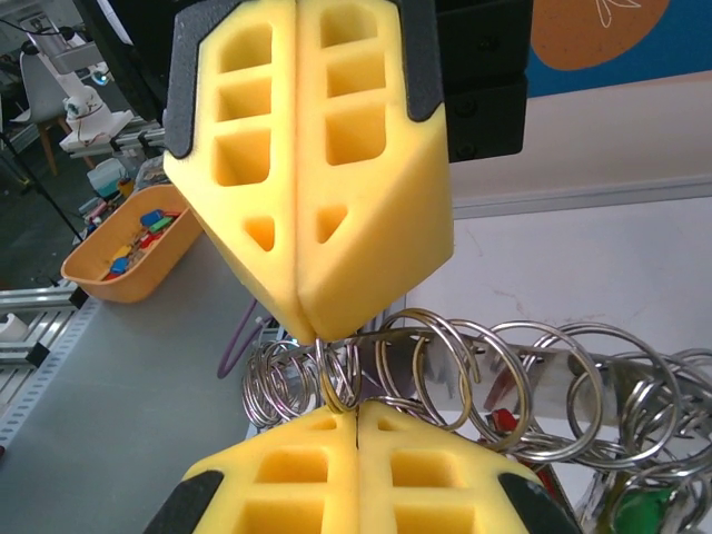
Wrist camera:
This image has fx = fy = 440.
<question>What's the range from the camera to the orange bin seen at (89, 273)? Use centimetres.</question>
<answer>About 73.8 centimetres.</answer>
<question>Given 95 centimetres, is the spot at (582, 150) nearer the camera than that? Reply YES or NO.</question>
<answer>YES.</answer>
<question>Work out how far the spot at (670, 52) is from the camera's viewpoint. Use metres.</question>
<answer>About 0.560 metres.</answer>
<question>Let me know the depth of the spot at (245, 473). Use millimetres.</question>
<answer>About 63 millimetres.</answer>
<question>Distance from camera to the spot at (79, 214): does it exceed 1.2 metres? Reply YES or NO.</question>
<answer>YES.</answer>
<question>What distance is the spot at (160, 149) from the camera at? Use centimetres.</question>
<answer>About 115.2 centimetres.</answer>
